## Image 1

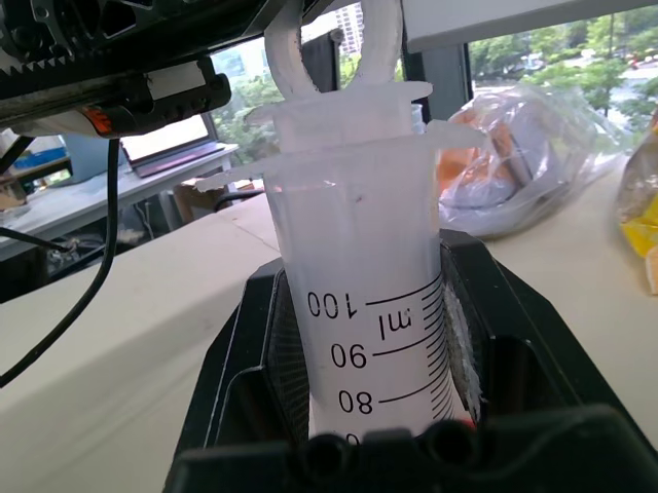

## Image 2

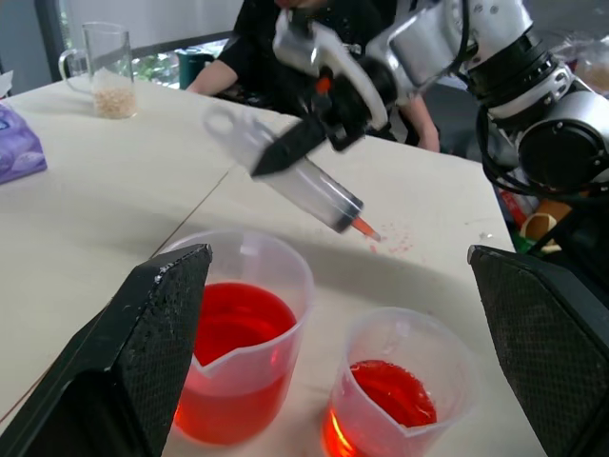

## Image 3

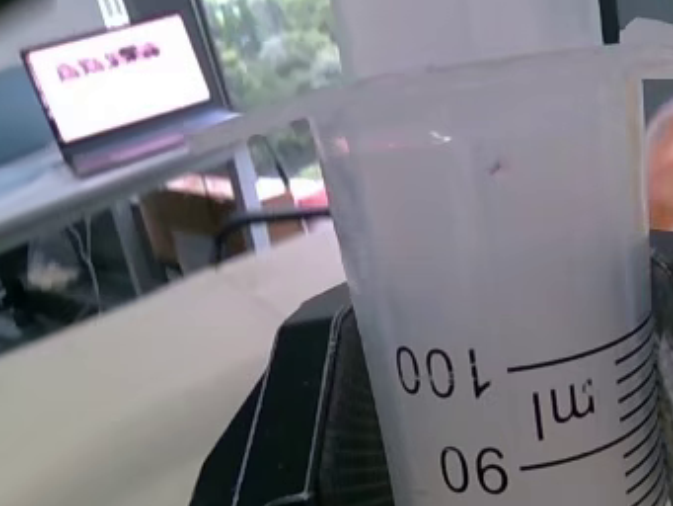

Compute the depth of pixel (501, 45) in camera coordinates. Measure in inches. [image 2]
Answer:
10.9 inches
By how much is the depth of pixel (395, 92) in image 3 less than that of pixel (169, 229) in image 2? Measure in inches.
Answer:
12.2 inches
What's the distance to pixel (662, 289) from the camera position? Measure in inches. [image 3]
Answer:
3.1 inches
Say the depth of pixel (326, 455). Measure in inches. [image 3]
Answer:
2.7 inches
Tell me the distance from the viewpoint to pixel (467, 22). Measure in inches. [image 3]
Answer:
3.0 inches
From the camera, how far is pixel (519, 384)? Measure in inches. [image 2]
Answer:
3.1 inches
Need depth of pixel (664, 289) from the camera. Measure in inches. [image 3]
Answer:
3.1 inches
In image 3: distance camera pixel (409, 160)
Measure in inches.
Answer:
2.9 inches
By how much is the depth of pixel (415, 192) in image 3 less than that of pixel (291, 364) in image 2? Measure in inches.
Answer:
6.1 inches
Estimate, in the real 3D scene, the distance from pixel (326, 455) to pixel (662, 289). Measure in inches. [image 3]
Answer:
1.6 inches
